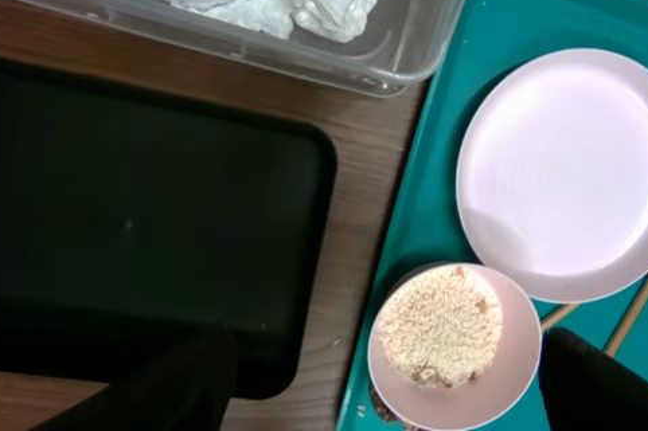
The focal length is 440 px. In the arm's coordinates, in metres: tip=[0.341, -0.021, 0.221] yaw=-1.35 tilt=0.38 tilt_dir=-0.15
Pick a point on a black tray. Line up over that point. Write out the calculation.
Black tray: at (144, 196)
Going straight down, the gripper lands at: (343, 204)
Offset right in the image ≈ -0.135 m
Offset up in the image ≈ 0.007 m
Image right, in the arm's axes = (cos(yaw), sin(yaw)) = (cos(-1.35), sin(-1.35)) = (0.219, -0.976)
Image up, in the arm's axes = (-sin(yaw), cos(yaw)) = (0.976, 0.219)
Move = offset right · image right + offset up · image up = -0.135 · (0.219, -0.976) + 0.007 · (0.976, 0.219) = (-0.023, 0.133) m
New position = tip + move = (0.341, -0.021) + (-0.023, 0.133) = (0.318, 0.112) m
Length of the move = √((-0.023)² + 0.133²) = 0.135 m
Lined up before the move (within 0.02 m)? 0.135 ≥ 0.02, so no
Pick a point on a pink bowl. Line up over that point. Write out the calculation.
Pink bowl: at (461, 408)
Going straight down, the gripper lands at: (343, 204)
Offset right in the image ≈ 0.083 m
Offset up in the image ≈ -0.146 m
Image right, in the arm's axes = (cos(yaw), sin(yaw)) = (cos(-1.35), sin(-1.35)) = (0.219, -0.976)
Image up, in the arm's axes = (-sin(yaw), cos(yaw)) = (0.976, 0.219)
Move = offset right · image right + offset up · image up = 0.083 · (0.219, -0.976) + (-0.146) · (0.976, 0.219) = (-0.124, -0.113) m
New position = tip + move = (0.341, -0.021) + (-0.124, -0.113) = (0.217, -0.134) m
Length of the move = √((-0.124)² + (-0.113)²) = 0.168 m
Lined up before the move (within 0.02 m)? 0.168 ≥ 0.02, so no
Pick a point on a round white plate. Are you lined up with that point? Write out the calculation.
Round white plate: at (578, 161)
Going straight down, the gripper lands at: (343, 204)
Offset right in the image ≈ 0.178 m
Offset up in the image ≈ 0.032 m
Image right, in the arm's axes = (cos(yaw), sin(yaw)) = (cos(-1.35), sin(-1.35)) = (0.219, -0.976)
Image up, in the arm's axes = (-sin(yaw), cos(yaw)) = (0.976, 0.219)
Move = offset right · image right + offset up · image up = 0.178 · (0.219, -0.976) + 0.032 · (0.976, 0.219) = (0.070, -0.167) m
New position = tip + move = (0.341, -0.021) + (0.070, -0.167) = (0.411, -0.188) m
Length of the move = √(0.070² + (-0.167)²) = 0.181 m
Lined up (within 0.02 m)? 0.181 ≥ 0.02, so no
